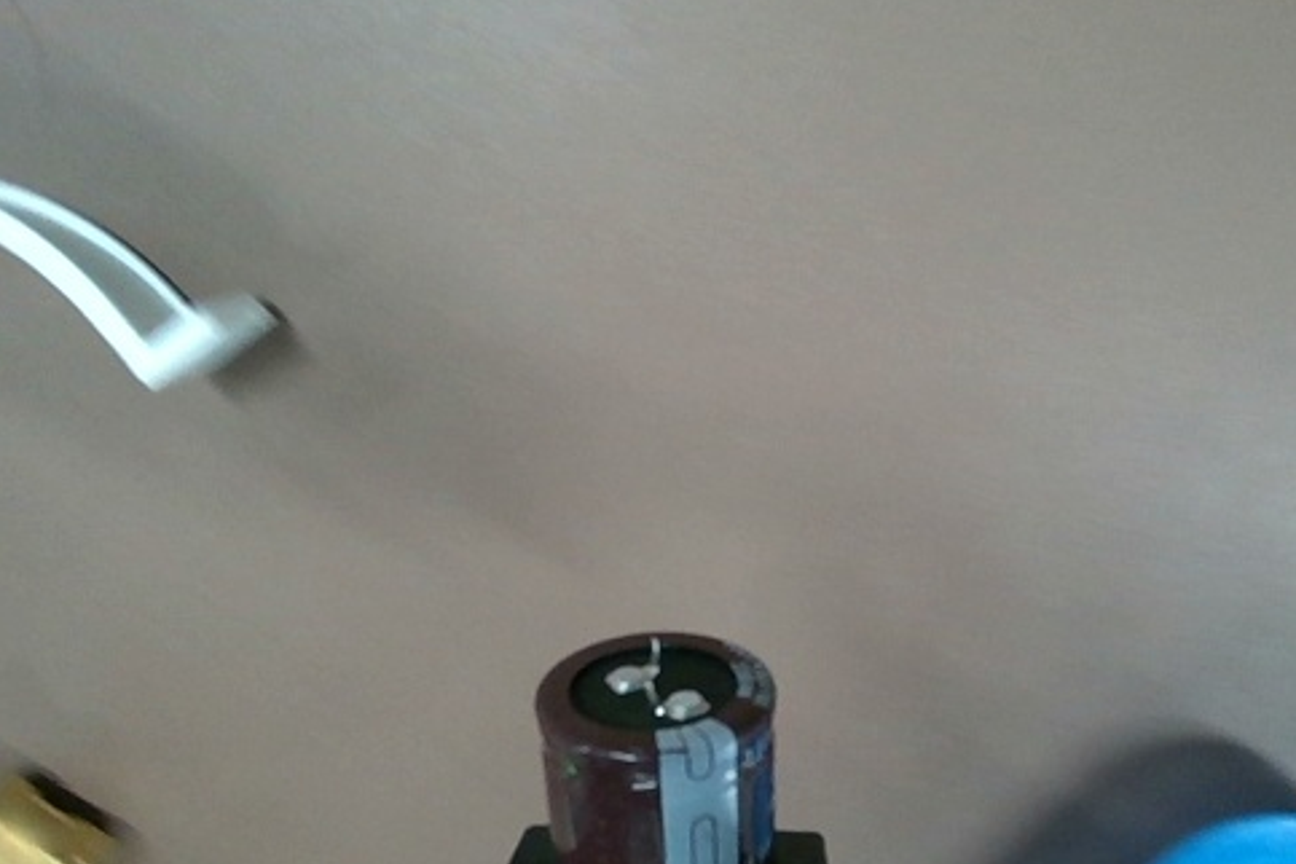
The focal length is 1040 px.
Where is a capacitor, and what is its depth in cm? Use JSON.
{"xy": [658, 720], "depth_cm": 12.9}
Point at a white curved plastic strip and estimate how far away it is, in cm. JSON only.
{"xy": [170, 339], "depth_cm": 24.1}
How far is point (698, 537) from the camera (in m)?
0.269
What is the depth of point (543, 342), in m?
0.258
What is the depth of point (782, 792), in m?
0.287
